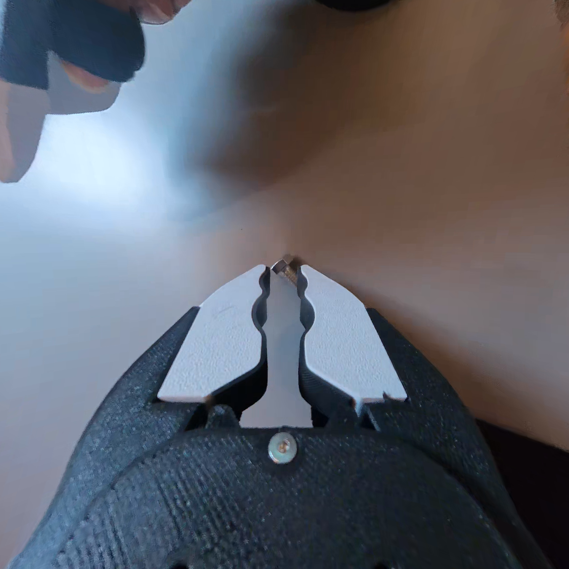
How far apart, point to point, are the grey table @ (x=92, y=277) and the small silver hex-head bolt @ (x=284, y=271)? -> 15.0cm
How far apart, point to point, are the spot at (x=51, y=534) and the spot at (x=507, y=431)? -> 20.7cm
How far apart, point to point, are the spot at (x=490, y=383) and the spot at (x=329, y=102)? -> 20.6cm
